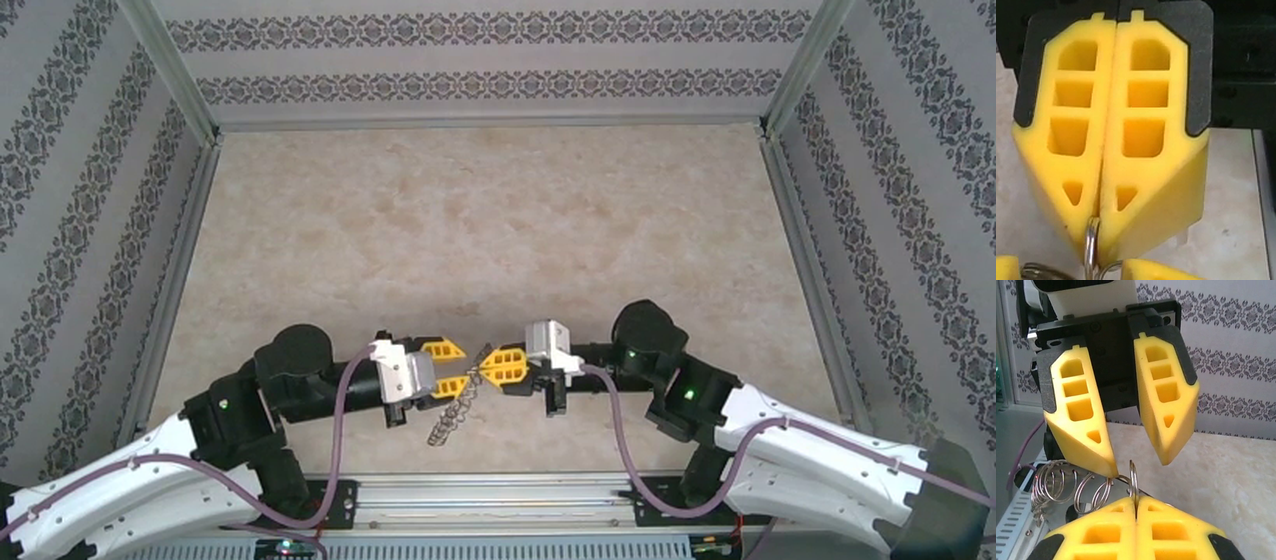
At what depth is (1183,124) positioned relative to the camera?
0.377ft

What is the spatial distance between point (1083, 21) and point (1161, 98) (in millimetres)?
33

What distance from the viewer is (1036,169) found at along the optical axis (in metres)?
0.114

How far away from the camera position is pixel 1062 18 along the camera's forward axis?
0.132 metres

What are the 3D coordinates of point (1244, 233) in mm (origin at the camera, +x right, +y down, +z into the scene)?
(94, 81, 431)

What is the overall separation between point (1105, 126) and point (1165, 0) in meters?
0.041

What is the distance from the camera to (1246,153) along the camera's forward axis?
0.498 metres

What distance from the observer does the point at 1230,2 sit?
0.504 ft

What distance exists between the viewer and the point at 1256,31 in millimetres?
154

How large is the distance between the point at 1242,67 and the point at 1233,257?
0.283m

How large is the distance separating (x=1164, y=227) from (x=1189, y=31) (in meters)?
0.052

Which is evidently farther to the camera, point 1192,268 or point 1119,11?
point 1192,268

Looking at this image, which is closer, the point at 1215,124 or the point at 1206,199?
the point at 1215,124

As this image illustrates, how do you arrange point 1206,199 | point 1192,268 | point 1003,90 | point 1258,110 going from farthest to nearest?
point 1003,90 → point 1206,199 → point 1192,268 → point 1258,110

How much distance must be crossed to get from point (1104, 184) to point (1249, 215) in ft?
1.158

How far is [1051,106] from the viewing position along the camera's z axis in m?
0.120

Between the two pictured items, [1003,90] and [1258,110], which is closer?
[1258,110]

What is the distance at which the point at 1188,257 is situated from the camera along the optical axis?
1.383 ft

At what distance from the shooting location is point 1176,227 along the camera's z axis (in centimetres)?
13.0

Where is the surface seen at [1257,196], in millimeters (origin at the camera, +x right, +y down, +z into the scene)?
(111, 52, 457)

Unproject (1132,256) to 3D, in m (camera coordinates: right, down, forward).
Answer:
(-0.001, 0.029, 0.119)

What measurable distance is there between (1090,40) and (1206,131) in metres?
0.041

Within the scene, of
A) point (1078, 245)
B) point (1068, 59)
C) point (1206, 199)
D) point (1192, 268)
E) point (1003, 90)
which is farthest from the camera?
point (1003, 90)
